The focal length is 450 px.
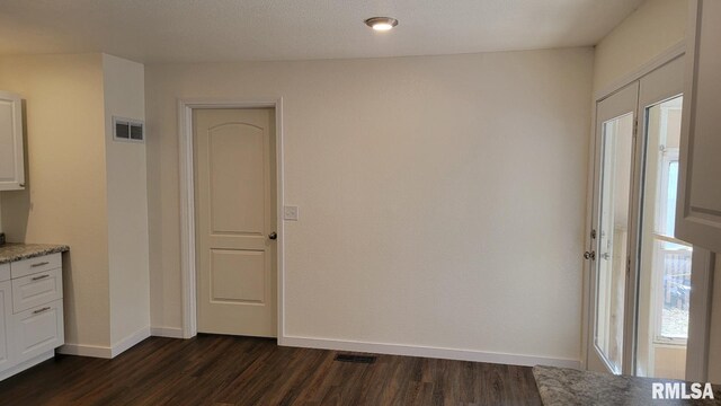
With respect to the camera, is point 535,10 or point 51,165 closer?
point 535,10

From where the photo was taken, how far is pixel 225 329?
4.09m

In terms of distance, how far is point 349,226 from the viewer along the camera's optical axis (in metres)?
3.72

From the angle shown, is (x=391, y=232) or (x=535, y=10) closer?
(x=535, y=10)

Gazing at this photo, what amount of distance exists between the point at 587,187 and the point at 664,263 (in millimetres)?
1339

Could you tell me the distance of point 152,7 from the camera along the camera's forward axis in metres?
2.48

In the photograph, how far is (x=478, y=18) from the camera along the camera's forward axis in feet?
8.73

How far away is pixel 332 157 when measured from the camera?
3.70m

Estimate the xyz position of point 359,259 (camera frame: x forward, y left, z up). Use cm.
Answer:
(372, 0, -47)

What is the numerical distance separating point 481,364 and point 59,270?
343 cm

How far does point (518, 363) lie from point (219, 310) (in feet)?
8.51

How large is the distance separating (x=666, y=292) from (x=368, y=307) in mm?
2186

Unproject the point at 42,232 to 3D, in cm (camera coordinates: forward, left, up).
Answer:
(366, 259, -24)

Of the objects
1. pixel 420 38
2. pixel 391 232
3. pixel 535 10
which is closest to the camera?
pixel 535 10

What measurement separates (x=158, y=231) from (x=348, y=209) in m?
1.74

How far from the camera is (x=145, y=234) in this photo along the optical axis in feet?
13.1

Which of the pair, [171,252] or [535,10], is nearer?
[535,10]

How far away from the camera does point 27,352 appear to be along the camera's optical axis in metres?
3.31

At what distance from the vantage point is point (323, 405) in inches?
115

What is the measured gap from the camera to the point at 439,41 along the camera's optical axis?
10.3ft

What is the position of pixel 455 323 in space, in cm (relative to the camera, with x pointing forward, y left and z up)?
(362, -76, -96)

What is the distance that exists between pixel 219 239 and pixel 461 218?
83.5 inches

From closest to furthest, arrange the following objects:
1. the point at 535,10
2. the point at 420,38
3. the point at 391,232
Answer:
1. the point at 535,10
2. the point at 420,38
3. the point at 391,232
